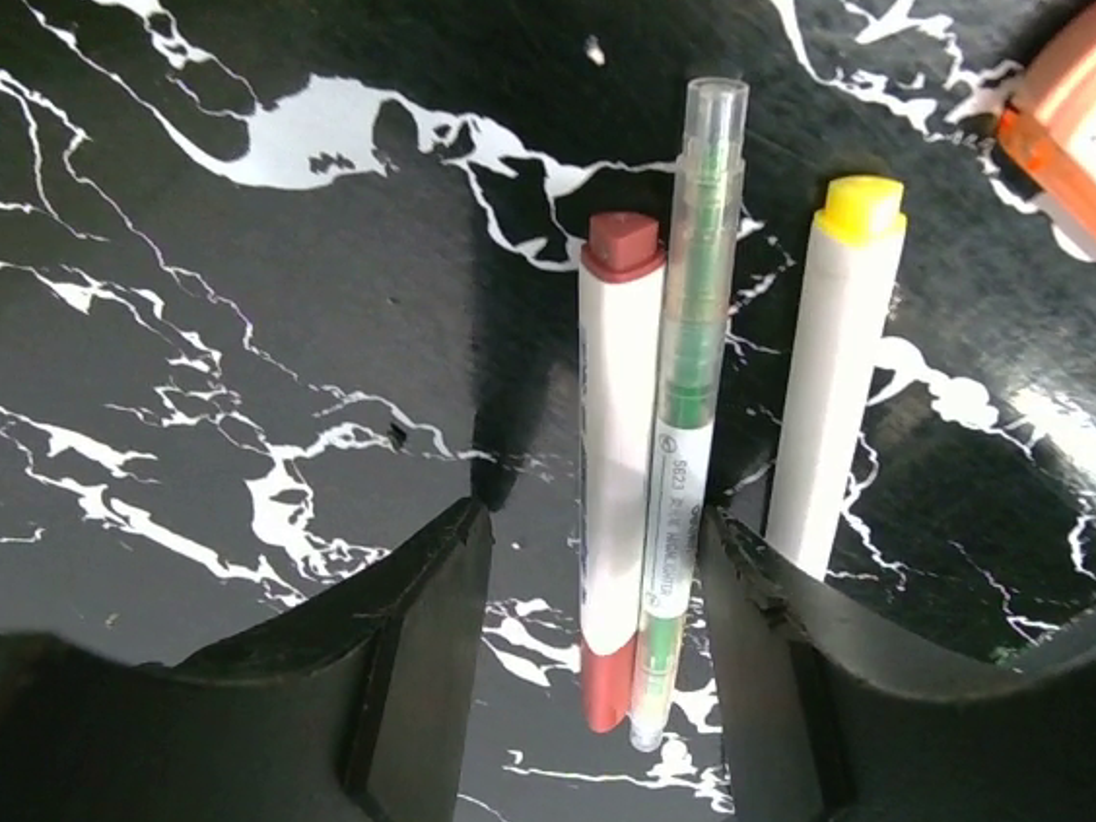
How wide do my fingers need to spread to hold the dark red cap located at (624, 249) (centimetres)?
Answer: 1.1
